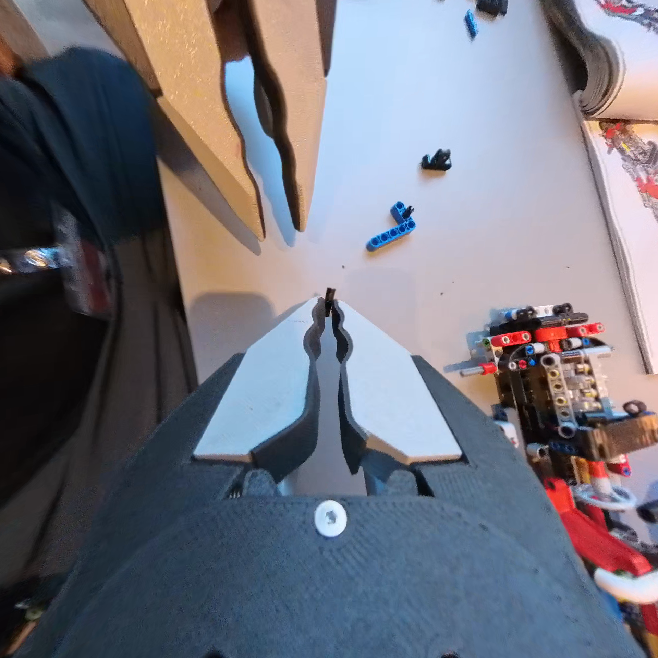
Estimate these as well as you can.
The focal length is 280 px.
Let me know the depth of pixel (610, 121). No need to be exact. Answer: 27 cm.
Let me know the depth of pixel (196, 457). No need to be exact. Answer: 6 cm.
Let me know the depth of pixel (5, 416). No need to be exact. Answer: 14 cm.
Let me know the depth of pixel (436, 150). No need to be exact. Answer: 22 cm.
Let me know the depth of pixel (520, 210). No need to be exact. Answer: 23 cm.
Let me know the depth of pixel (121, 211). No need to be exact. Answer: 23 cm.
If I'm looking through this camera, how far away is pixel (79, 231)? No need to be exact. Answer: 19 cm.
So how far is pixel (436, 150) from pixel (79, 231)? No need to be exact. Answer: 27 cm.
